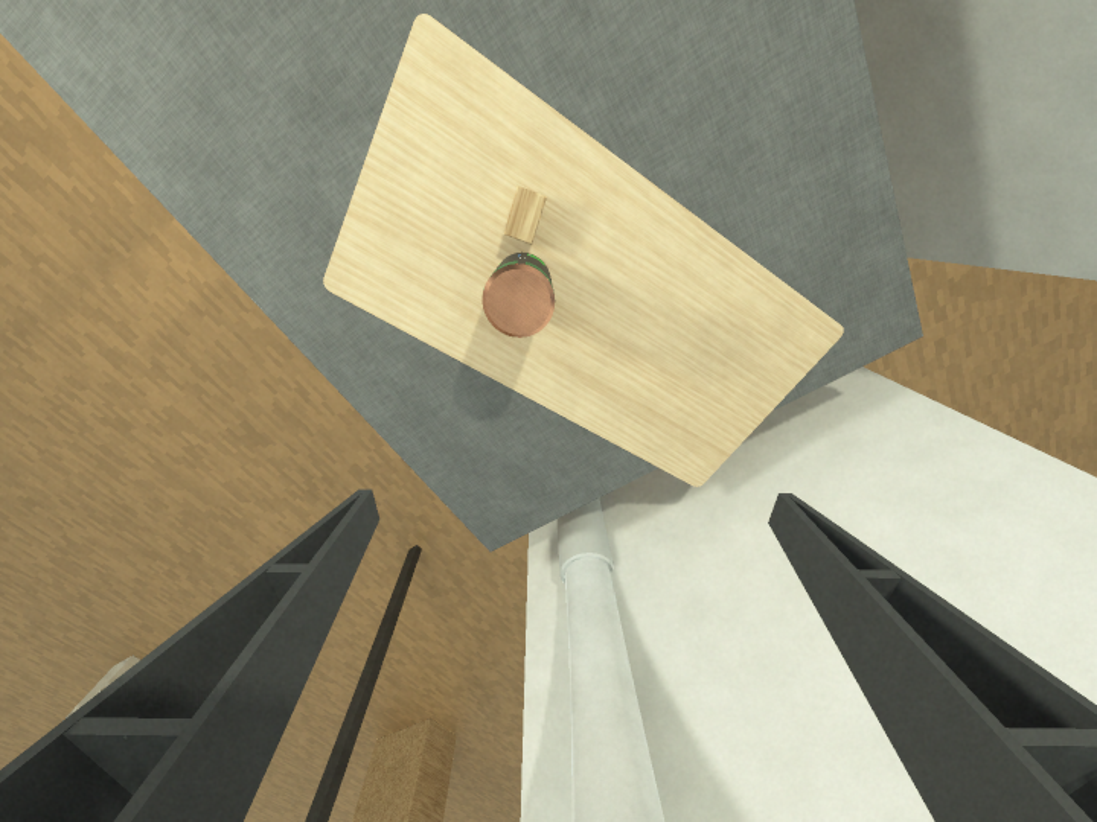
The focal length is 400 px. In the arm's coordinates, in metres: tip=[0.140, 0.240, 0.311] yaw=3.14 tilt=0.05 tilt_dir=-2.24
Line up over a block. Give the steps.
Block: at (524, 215)
Where the gripper would land: (547, 287)
Error right in the picture: about -0.021 m
Error up in the picture: about 0.058 m
Picture right, in the arm's axes = (cos(yaw), sin(yaw)) = (cos(3.14), sin(3.14)) = (-1.000, 0.002)
Picture up, in the arm's axes = (-sin(yaw), cos(yaw)) = (-0.002, -1.000)
Move = error right * picture right + error up * picture up = -0.021 * (-1.000, 0.002) + 0.058 * (-0.002, -1.000) = (0.021, -0.058) m
Target = tip + move = (0.140, 0.240) + (0.021, -0.058) = (0.161, 0.182) m
Distance to move = sqrt(0.021^2 + (-0.058)^2) = 0.062 m
Lined up before the move (within 0.02 m)? 0.062 >= 0.02, so no
